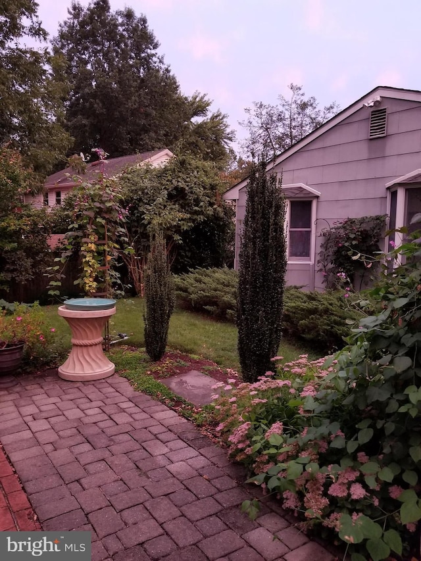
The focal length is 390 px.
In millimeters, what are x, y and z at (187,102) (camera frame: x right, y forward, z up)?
(-1774, 29984, 13541)

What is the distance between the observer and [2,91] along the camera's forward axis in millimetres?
14266

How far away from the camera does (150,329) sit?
5016 millimetres

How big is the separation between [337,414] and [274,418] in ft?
1.96

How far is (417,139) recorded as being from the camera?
655cm

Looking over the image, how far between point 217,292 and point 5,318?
3.92 metres

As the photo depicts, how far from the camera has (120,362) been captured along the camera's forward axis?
5168mm

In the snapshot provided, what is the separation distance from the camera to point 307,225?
8.30 m

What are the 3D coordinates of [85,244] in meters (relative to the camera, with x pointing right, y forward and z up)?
(-1.79, 5.66, 0.51)

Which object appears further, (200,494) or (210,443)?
(210,443)

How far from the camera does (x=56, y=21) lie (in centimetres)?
2859

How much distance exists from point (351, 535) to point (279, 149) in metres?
23.7

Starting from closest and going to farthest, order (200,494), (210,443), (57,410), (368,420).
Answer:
1. (368,420)
2. (200,494)
3. (210,443)
4. (57,410)

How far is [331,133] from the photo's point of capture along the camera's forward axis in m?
7.79

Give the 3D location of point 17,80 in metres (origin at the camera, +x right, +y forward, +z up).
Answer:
(-7.66, 15.67, 7.94)

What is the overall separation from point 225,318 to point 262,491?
5.59 m

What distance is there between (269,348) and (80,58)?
101ft

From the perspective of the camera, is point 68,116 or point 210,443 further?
point 68,116

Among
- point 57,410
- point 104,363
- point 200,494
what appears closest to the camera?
point 200,494

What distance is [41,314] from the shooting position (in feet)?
16.9

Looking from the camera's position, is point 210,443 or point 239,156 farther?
point 239,156

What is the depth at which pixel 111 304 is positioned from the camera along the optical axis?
4777 millimetres

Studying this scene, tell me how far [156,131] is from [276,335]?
87.9 feet
